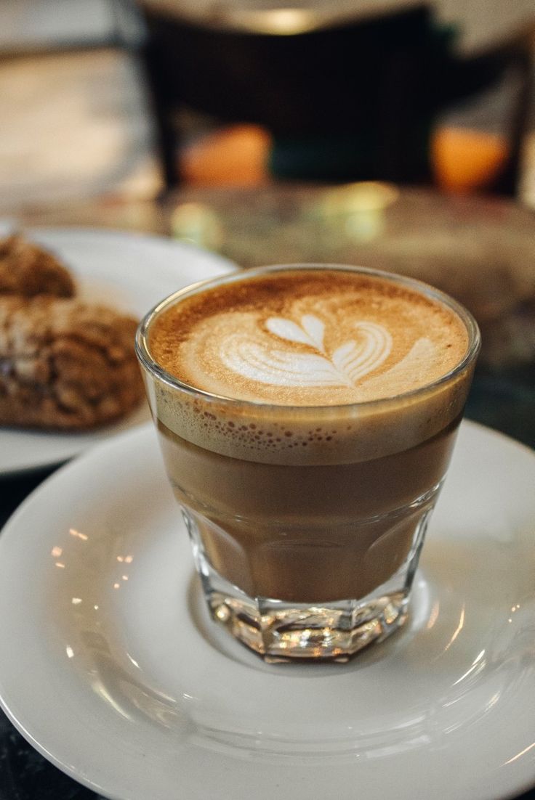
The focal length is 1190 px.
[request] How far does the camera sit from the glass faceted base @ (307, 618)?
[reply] I'd say 28.0 cm.
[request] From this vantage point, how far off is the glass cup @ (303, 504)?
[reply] Roughly 25.3 cm.
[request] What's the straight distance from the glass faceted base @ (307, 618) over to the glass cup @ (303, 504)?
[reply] Approximately 4.0 cm.
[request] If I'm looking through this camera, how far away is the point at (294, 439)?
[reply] The depth is 24.2 cm.
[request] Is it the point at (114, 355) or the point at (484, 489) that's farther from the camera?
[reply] The point at (114, 355) is the farther one.
